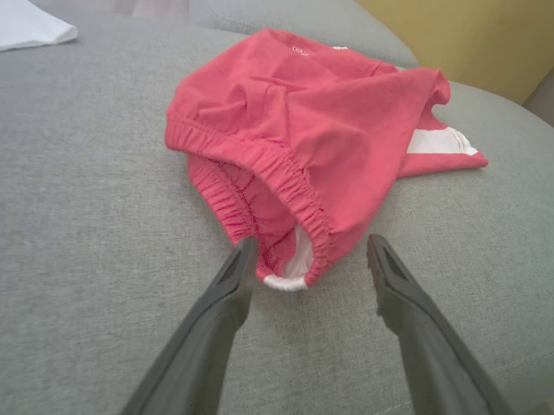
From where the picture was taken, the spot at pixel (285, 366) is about 13cm away.
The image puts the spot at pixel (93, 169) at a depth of 17cm.
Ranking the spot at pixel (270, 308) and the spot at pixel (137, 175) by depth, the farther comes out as the spot at pixel (137, 175).
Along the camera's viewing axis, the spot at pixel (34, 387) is 11cm out.
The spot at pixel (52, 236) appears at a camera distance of 14cm.
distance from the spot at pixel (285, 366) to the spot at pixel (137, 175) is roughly 13cm
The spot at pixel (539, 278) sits 20cm from the camera.
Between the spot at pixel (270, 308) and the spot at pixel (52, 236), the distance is 11cm.
